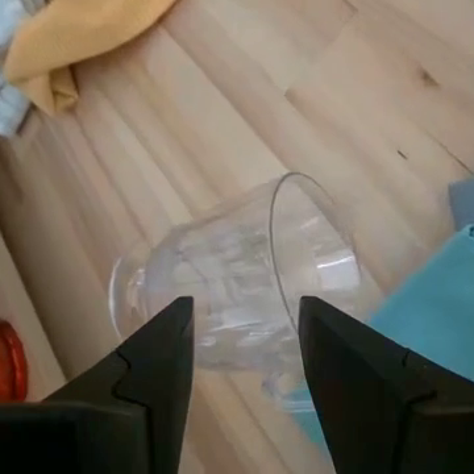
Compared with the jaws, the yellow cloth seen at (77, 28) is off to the left.
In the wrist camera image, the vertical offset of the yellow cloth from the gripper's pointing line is 83 mm up.
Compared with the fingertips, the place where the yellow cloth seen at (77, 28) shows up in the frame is higher.
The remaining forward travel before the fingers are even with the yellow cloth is 179 mm.
